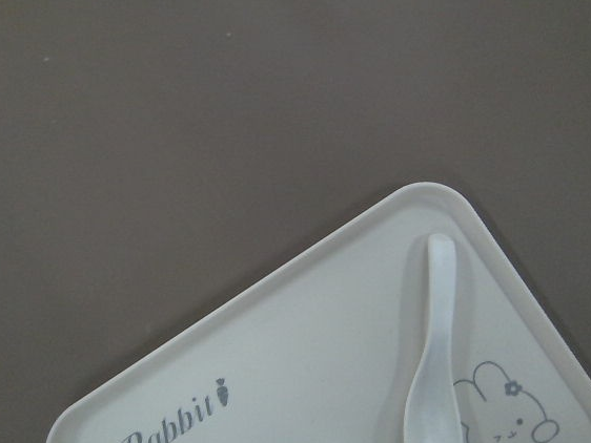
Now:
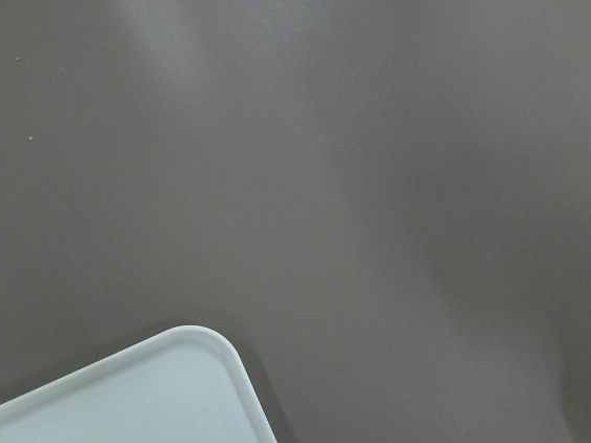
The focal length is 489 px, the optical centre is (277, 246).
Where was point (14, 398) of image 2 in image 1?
[251, 279]
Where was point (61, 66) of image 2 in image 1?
out of view
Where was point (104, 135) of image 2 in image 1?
[272, 14]
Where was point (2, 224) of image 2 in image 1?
[199, 121]
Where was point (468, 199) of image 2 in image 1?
out of view
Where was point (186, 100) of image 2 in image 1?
out of view
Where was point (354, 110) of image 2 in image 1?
out of view
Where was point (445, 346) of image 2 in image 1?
out of view
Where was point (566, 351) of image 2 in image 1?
out of view
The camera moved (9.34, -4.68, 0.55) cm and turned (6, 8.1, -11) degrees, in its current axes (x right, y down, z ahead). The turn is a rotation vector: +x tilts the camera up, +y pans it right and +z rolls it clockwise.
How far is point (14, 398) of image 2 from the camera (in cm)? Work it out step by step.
Same point in image 1: (251, 279)
Lens distortion: small
Corrected for the turn = (251, 279) rotated by (-6, -8.1, 11) degrees = (169, 319)
Parallax in x = 169 - 14 = 155 px
Pixels from centre = 169 - 277 = -108 px
Depth = (focal length · move right - pixels from centre · move ahead) / parallax = (489 · 9.34 - (-108) · 0.55) / 155 = (4567.26 - (-59.4)) / 155 = 4626.66 / 155 = 29.8 cm
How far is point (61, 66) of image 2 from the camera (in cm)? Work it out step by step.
Same point in image 1: out of view, so can't triangulate
Depth ≈ 33.6 cm
